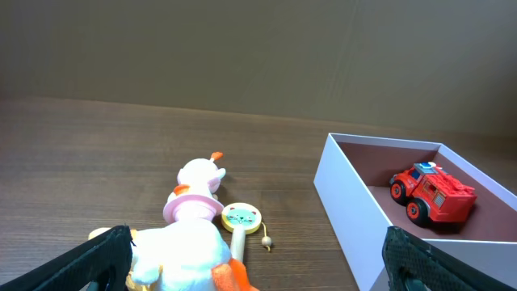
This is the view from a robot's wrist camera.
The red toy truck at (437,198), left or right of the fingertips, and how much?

23.3 cm right.

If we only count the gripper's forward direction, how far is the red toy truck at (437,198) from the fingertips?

20.5 cm.

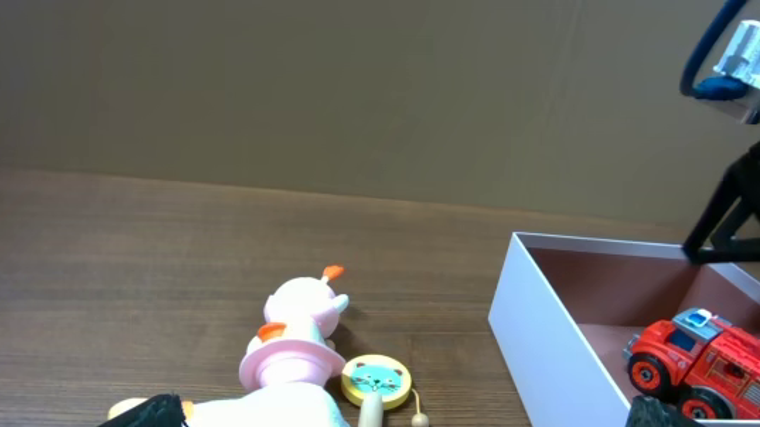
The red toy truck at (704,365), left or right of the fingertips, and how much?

21.4 cm right.

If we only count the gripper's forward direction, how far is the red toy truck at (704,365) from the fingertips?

18.9 cm.

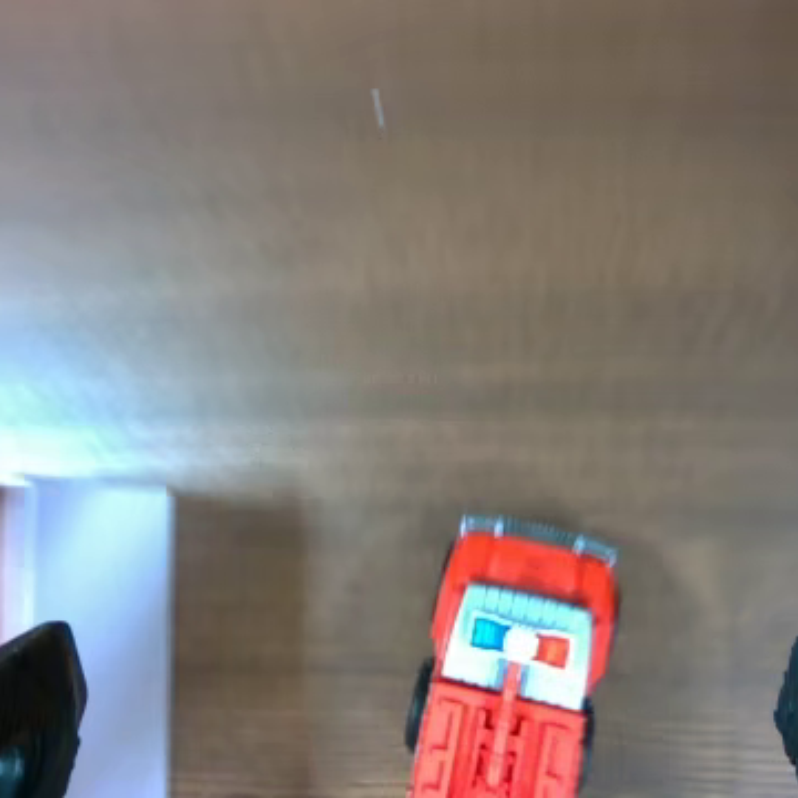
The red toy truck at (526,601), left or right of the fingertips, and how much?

2.4 cm right.

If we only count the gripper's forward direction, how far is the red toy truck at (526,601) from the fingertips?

9.7 cm.

